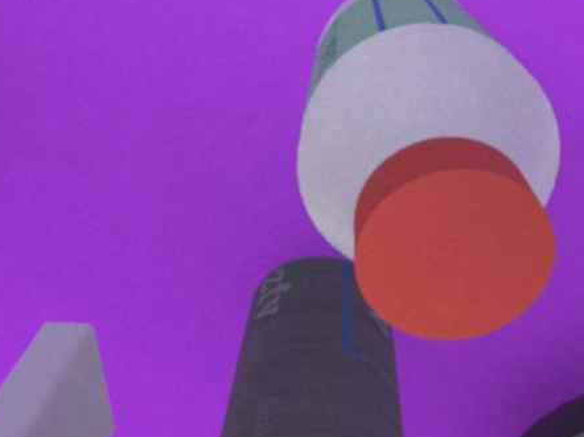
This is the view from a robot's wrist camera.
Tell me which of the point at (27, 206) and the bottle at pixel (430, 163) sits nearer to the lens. The bottle at pixel (430, 163) is closer.
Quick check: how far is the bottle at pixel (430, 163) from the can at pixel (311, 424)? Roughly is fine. 9 cm or so.
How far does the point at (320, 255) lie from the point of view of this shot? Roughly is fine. Its depth is about 23 cm.
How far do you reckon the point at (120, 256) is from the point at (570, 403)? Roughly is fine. Close to 18 cm.
